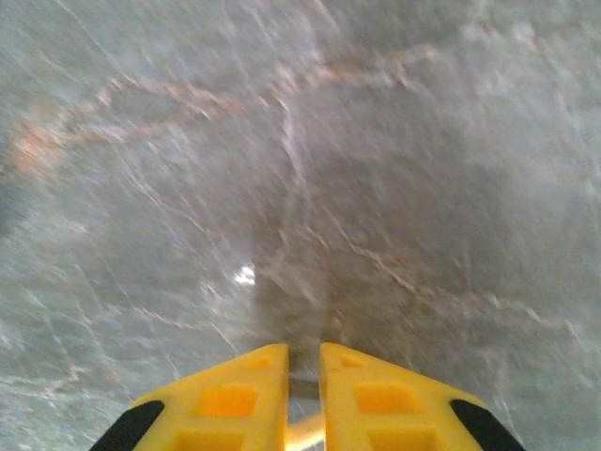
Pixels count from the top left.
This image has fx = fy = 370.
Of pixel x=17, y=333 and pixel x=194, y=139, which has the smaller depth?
pixel x=194, y=139
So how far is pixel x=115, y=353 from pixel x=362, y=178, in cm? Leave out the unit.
9.1
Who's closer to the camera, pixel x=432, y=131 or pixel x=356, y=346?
pixel x=432, y=131
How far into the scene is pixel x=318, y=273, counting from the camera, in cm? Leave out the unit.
8.2
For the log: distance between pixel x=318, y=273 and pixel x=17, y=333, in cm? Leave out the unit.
10.2
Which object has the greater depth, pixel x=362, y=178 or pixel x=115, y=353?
pixel x=115, y=353
